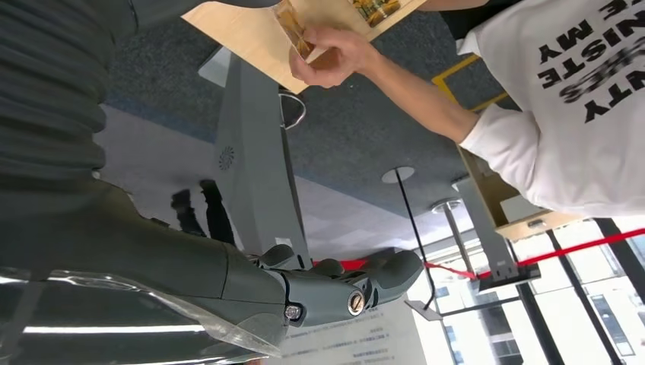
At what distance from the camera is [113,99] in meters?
1.483

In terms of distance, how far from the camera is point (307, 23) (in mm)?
483

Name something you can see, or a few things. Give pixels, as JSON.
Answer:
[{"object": "yellowish card", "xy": [293, 30]}]

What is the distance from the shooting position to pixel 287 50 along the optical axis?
0.522 metres

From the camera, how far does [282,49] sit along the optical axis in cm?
51.9

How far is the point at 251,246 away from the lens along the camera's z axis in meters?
0.980

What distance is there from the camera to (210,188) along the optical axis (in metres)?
2.375

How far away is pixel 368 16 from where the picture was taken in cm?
49.0
